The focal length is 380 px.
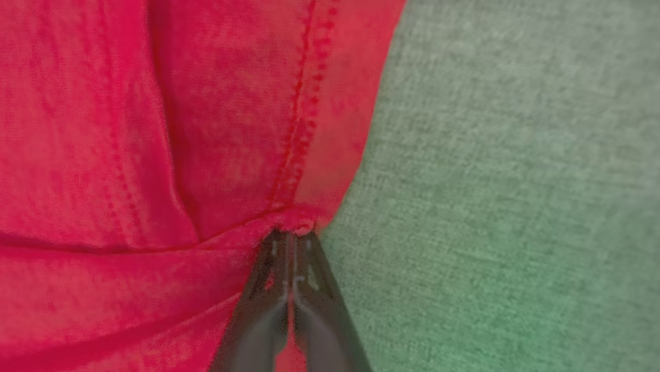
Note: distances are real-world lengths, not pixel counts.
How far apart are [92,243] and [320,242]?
6.0 centimetres

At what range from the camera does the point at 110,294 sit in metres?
0.096

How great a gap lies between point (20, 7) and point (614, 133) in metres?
0.124

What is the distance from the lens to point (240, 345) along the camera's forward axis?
2.45 inches

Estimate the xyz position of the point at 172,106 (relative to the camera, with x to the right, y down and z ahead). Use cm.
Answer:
(-3.5, -1.8, 8.0)

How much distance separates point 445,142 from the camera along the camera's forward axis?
78 millimetres

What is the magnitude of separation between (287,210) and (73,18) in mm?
62

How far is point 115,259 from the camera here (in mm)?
93

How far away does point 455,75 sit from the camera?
0.074 m

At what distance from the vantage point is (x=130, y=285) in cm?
9.5

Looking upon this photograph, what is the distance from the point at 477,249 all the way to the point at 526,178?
0.058 feet

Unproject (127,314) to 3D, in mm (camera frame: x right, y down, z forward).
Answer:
(-55, 35, 99)

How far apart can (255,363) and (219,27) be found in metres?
0.063

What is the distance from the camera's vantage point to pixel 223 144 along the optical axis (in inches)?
3.30

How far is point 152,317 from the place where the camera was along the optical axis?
0.100m

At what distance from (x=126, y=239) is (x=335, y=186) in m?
0.055

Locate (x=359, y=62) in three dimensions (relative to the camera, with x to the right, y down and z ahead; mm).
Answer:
(6, -24, 76)

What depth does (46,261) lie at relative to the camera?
9.3 cm
